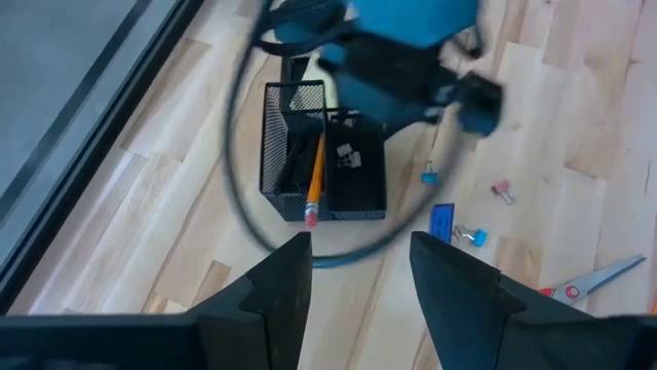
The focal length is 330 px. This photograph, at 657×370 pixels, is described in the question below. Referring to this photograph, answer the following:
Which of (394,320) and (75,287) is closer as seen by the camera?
(394,320)

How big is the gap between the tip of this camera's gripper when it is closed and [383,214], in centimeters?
22.7

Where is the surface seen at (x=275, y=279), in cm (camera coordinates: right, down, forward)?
(-1.2, 2.0, 7.2)

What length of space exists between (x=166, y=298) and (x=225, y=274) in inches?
2.54

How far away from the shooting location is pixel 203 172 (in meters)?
0.381

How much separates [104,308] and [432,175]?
371mm

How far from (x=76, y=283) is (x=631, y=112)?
2.058ft

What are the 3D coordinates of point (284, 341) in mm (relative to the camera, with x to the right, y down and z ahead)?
(-10, 33, 70)

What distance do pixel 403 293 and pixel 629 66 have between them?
1.192 feet

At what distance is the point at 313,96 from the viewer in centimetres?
30.6

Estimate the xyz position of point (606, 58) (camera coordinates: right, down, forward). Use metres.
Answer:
(0.317, -0.150, 0.379)

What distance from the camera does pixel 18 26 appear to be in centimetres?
166.4

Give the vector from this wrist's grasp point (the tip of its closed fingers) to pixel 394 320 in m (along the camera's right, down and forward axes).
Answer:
(0.050, 0.106, 0.204)

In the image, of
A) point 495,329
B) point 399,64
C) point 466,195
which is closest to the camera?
point 495,329

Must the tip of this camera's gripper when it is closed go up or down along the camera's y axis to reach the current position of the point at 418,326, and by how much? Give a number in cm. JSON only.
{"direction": "down", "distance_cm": 11.0}

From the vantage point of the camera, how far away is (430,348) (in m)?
0.303

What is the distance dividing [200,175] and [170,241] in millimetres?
79

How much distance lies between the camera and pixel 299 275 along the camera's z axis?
8.2 centimetres

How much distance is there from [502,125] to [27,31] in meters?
2.259

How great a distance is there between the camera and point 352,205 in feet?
1.147

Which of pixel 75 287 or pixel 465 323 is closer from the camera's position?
pixel 465 323

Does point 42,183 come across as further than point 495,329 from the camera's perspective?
Yes

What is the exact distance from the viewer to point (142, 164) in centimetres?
39.2

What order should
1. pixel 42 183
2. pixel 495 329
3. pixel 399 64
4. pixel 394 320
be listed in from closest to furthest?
1. pixel 495 329
2. pixel 399 64
3. pixel 394 320
4. pixel 42 183

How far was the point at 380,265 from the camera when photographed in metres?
0.330

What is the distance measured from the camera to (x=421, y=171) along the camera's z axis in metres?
0.357

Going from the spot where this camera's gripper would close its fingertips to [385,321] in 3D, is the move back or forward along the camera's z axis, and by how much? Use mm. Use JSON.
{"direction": "forward", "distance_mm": 204}
